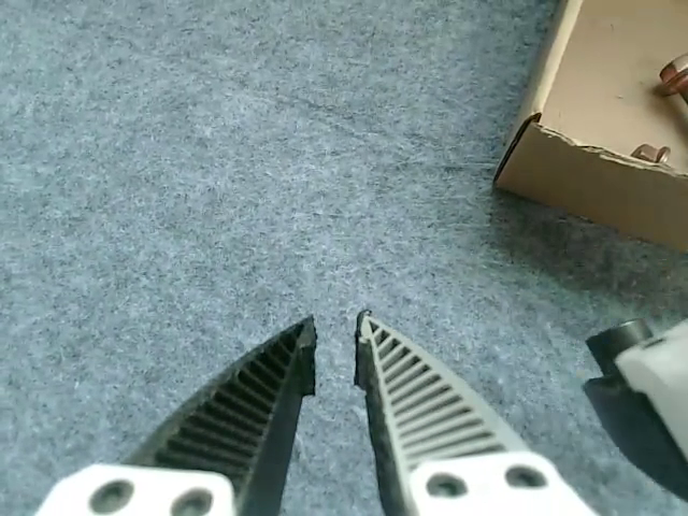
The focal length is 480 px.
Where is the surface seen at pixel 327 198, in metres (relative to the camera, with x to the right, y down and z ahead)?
(-0.007, -0.026, 0.212)

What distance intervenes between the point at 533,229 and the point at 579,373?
0.193 feet

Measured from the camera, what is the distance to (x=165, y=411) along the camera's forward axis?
7.36 inches

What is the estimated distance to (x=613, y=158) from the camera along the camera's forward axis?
0.16 meters

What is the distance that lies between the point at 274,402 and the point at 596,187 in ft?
0.46

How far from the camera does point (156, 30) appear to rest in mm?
250

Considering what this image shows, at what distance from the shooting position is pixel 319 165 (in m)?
0.22

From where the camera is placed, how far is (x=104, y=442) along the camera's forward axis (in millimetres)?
184

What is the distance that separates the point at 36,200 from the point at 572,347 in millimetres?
237

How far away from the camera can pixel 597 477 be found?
17.0 centimetres

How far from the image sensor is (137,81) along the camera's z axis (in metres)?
0.24

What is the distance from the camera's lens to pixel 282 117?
22.8 cm

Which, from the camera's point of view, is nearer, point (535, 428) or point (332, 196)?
point (535, 428)

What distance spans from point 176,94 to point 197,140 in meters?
0.03

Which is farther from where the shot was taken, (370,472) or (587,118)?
(587,118)

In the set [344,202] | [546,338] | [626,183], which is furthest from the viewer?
[344,202]

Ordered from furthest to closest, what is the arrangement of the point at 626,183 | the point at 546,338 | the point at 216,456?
the point at 546,338 > the point at 626,183 > the point at 216,456

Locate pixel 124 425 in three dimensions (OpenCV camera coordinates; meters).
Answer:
(-0.084, 0.064, 0.186)

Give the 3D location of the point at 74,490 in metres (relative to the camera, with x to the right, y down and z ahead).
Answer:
(-0.040, 0.035, 0.072)

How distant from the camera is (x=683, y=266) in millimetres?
192

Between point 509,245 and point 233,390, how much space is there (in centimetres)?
13.9

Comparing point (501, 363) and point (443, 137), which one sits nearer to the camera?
point (501, 363)
